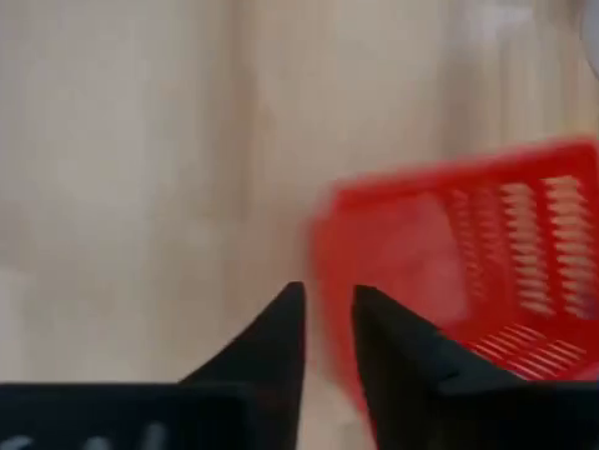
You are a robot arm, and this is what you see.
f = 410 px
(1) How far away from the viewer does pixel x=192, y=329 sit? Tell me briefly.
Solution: Roughly 17.5 cm.
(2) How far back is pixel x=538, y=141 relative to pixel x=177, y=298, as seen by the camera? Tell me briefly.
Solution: Close to 8.4 cm.
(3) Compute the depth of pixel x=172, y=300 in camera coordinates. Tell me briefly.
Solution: Somewhere near 17.3 cm.
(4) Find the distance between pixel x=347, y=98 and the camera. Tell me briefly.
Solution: I'd estimate 20.9 cm.
